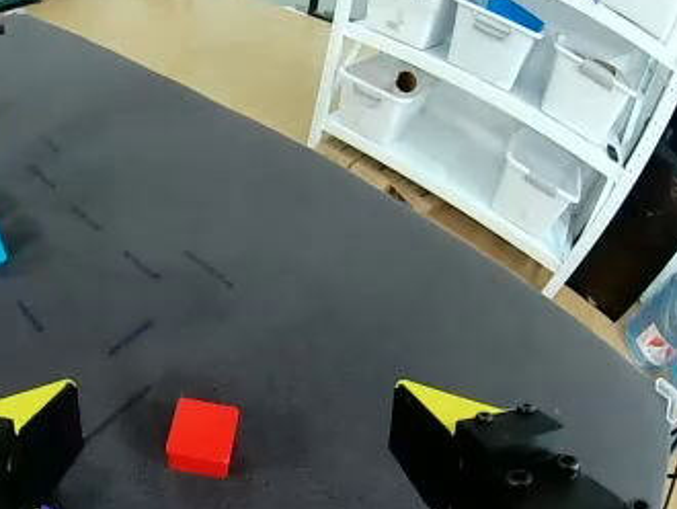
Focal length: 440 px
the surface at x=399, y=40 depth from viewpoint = 129.4 centimeters
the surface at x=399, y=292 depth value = 32.0 centimeters
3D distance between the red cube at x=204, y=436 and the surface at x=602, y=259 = 160.6 centimeters
